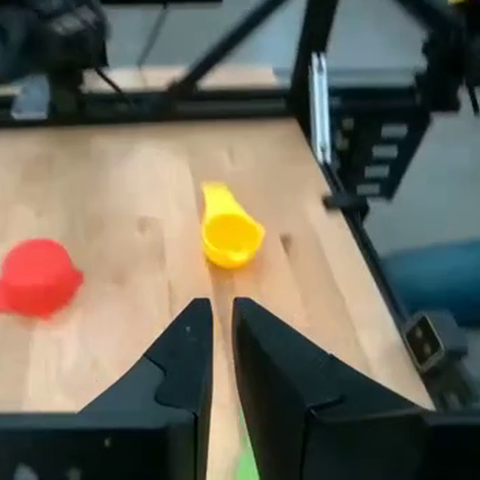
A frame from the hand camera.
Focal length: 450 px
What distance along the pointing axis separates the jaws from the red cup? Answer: 30.1 centimetres
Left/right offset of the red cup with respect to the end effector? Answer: left by 15.8 centimetres
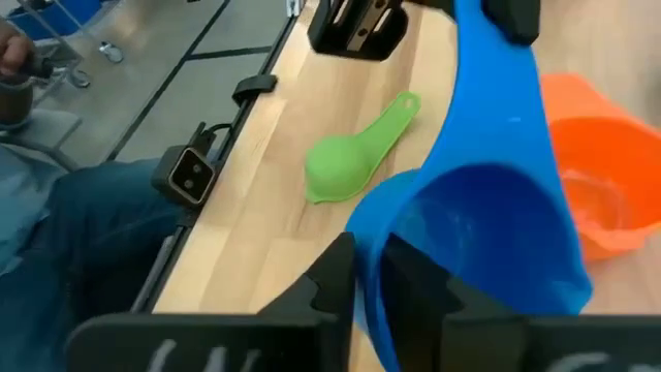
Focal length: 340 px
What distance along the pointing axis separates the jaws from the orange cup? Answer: 10.6 centimetres
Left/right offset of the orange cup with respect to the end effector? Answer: right by 15.9 centimetres
